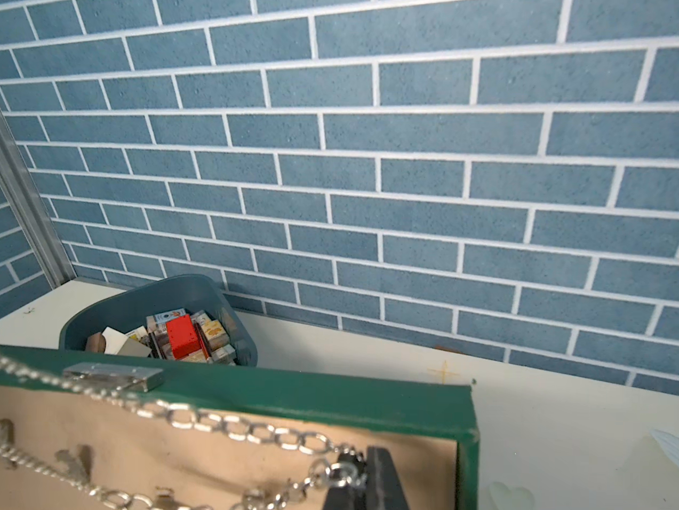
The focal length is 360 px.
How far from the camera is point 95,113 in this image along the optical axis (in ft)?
1.684

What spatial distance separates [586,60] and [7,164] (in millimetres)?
809

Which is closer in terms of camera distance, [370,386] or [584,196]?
[370,386]

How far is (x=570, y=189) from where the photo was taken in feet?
1.060

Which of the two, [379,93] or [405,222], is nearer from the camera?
[379,93]

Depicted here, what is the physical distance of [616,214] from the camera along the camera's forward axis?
31.7cm

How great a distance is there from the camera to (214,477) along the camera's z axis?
0.404ft

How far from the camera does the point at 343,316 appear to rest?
1.633 feet

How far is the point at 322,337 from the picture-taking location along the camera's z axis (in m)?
0.477

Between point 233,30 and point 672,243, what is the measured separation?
46.6 cm

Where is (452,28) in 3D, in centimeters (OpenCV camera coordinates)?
(9.8, -18.1, 30.7)

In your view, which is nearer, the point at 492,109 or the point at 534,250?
the point at 492,109

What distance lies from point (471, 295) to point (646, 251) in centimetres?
16.4

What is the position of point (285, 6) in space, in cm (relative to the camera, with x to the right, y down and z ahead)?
(-5.1, -22.5, 35.4)

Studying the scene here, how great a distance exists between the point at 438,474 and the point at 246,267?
463mm

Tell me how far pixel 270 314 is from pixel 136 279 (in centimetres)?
27.1

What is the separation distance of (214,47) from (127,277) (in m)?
0.427

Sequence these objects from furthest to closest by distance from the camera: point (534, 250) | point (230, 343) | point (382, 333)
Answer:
point (382, 333) → point (230, 343) → point (534, 250)

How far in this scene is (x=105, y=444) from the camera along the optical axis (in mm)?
136

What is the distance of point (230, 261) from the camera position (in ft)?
1.762

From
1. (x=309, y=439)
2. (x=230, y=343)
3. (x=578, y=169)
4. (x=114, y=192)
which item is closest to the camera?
(x=309, y=439)

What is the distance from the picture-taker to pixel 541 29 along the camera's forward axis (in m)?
0.282

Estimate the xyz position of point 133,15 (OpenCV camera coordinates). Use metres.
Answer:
(-0.233, -0.254, 0.422)
